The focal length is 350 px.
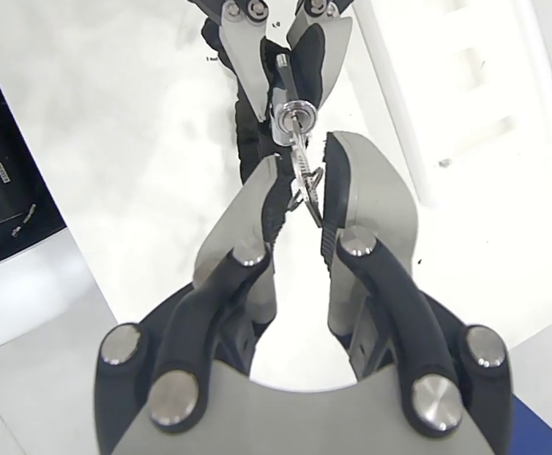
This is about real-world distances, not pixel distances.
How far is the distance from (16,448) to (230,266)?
1.426 metres

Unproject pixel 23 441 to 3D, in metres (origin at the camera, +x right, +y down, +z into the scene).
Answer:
(-0.717, 0.606, 1.143)

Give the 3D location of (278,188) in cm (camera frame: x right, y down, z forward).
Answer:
(0.0, -1.3, 11.3)

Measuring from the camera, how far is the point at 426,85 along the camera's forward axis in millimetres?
366

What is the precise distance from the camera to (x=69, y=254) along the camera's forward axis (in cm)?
66.6

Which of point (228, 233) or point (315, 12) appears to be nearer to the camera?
point (228, 233)

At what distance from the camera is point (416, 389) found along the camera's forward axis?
0.061 metres

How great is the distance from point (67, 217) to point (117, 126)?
0.364 feet

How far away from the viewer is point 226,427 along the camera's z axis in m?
0.063

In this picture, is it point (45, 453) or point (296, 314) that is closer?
point (296, 314)

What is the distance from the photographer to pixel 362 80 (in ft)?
1.278

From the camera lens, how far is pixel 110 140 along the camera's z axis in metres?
0.382

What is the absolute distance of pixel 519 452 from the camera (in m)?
0.462

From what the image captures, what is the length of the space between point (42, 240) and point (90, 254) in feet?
1.016

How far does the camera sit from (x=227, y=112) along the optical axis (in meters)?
0.385

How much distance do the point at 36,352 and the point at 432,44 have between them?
1.228 m
